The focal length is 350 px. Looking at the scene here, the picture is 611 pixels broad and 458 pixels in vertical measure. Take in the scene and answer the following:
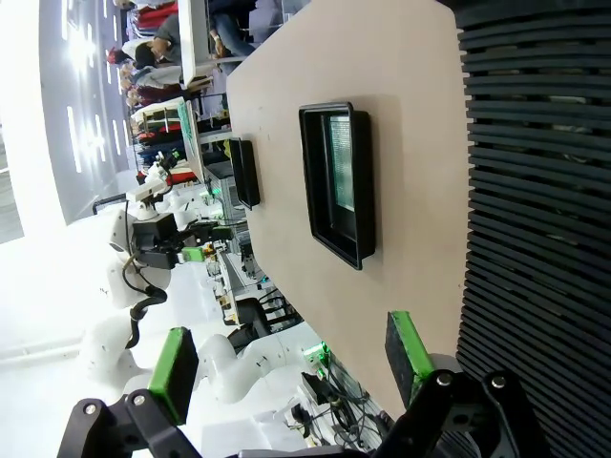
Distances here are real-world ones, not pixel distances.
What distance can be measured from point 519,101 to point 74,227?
4.771 meters

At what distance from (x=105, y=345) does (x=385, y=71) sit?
80.4cm

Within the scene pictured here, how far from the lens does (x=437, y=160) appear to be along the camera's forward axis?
27.5 centimetres

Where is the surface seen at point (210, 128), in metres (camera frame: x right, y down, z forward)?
(-0.973, -1.082, 3.237)

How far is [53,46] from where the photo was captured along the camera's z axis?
11.369ft

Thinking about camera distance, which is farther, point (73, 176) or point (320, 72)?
point (73, 176)

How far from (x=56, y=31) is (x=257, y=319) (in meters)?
5.136

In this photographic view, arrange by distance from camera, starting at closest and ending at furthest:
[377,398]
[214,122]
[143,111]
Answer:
1. [377,398]
2. [214,122]
3. [143,111]

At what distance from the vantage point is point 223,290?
9.008 ft

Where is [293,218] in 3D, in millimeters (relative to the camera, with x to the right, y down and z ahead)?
(-27, -35, 658)

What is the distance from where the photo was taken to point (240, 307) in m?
3.336

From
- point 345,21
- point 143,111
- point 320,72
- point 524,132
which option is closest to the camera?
point 524,132

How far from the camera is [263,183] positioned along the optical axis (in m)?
0.801

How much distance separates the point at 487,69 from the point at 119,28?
27.660 ft

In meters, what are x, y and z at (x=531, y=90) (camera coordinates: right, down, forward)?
(0.127, -0.083, 0.154)

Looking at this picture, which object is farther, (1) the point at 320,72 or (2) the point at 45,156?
(2) the point at 45,156

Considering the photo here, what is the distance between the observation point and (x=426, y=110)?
26.9cm

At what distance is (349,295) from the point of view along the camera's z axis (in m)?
0.502

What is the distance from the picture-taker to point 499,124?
0.192m

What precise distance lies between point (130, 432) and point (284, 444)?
1.209m

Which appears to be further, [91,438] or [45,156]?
[45,156]

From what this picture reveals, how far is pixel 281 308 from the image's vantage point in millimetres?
3850

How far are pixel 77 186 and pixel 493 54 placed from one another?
18.327 ft
